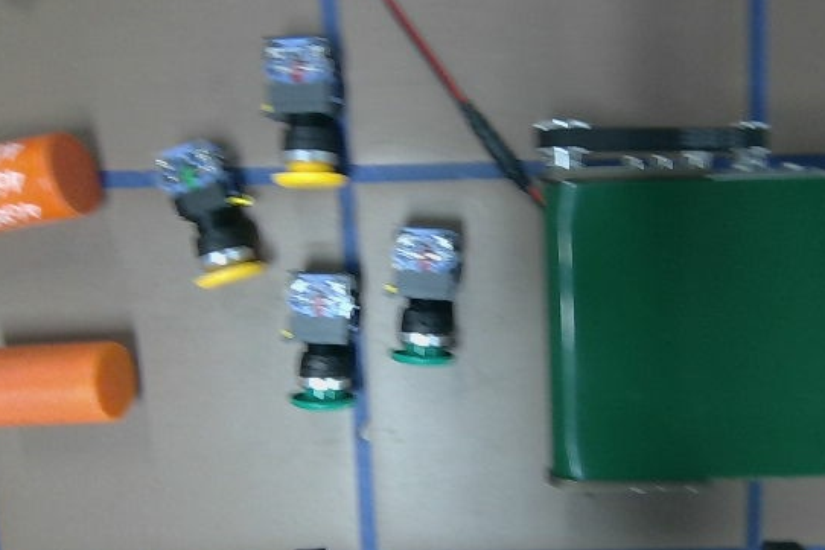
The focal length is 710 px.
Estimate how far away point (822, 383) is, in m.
0.353
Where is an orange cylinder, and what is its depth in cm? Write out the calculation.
Location: (58, 381)
Edges: (62, 344), (65, 422)
Size in pixels = sqrt((65 - 62)^2 + (422 - 344)^2) = 78 px
Real size ≈ 4.4 cm
Distance = focal length * real size / size in pixels = 710 * 4.4 / 78 = 40.1 cm
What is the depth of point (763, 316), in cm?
34.8
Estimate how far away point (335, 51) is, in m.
0.396
